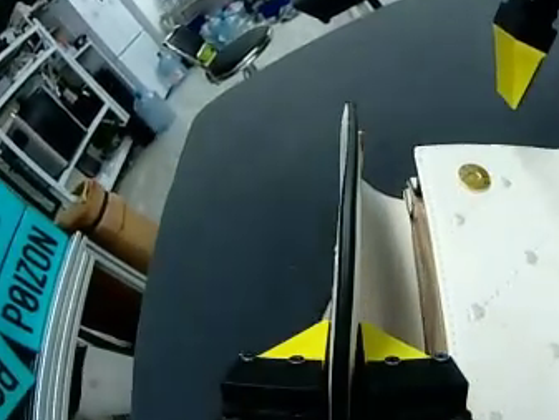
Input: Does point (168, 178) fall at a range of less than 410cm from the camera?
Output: yes
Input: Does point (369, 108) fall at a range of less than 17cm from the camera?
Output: no
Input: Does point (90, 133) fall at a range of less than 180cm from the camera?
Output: no
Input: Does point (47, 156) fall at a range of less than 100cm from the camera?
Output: no
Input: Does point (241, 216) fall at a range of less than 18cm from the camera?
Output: no
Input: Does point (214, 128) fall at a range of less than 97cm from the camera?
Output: yes
